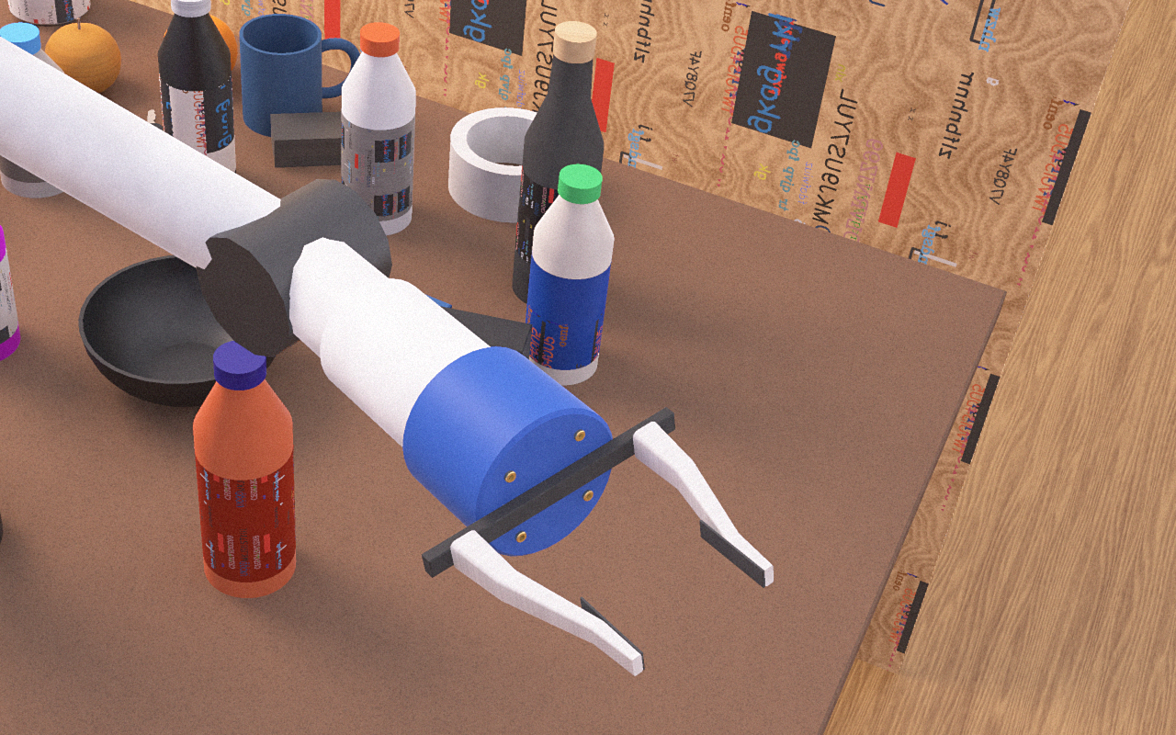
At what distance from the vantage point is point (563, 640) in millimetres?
1057

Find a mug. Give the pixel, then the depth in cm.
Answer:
[285, 72], 141.0 cm

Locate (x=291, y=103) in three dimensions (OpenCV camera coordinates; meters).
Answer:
(-0.255, -0.228, 1.432)

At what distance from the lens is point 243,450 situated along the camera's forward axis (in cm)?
97.6

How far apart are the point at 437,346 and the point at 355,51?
82.3 centimetres

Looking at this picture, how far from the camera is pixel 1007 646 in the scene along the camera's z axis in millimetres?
2138

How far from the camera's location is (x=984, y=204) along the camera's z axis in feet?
5.410

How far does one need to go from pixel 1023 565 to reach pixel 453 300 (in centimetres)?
121.6

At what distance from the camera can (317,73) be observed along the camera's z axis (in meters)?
1.436

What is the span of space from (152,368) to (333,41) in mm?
382

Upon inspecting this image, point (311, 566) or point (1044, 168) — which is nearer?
point (311, 566)

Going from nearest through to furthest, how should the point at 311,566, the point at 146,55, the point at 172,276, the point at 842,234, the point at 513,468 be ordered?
the point at 513,468
the point at 311,566
the point at 172,276
the point at 146,55
the point at 842,234

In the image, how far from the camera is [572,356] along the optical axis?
48.22 inches

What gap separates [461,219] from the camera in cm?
138.8

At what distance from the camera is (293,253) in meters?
0.759

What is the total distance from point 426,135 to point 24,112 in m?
0.733

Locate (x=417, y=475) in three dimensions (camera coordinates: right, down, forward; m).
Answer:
(-0.070, 0.044, 0.680)

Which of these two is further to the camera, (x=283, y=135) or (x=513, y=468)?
(x=283, y=135)
